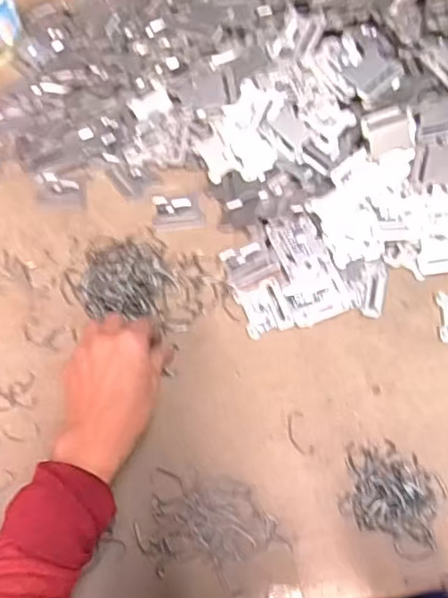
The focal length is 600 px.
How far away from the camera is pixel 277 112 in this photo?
0.614m

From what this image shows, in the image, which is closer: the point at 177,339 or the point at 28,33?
the point at 177,339

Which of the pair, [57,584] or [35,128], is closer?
[57,584]

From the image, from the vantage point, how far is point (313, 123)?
0.613 metres

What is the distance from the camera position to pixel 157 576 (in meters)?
0.448

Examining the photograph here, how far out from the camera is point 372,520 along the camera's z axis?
47.1 cm

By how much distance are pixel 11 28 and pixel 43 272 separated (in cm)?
31.4

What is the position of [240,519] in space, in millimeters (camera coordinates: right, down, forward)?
(13, 174, 470)

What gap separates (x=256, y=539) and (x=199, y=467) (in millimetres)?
72

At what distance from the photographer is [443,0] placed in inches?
22.83

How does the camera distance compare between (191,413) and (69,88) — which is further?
(69,88)

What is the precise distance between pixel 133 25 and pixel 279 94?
0.206 m

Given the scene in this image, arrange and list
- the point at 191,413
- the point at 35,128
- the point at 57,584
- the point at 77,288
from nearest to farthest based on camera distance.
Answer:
1. the point at 57,584
2. the point at 191,413
3. the point at 77,288
4. the point at 35,128

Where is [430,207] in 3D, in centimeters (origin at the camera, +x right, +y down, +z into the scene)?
(19.3, -8.6, 57.4)

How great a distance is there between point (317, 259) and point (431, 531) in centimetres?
25.2

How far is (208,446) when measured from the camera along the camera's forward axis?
497 millimetres

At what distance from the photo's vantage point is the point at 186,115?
0.636m

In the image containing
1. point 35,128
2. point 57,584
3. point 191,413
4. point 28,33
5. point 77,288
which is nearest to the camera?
point 57,584

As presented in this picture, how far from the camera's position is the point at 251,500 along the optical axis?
1.564ft

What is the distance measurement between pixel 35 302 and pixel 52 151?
0.170 m

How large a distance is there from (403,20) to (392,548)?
1.588 ft

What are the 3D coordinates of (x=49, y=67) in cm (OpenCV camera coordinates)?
(-19.9, -26.3, 69.2)

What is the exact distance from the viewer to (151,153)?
2.092 feet
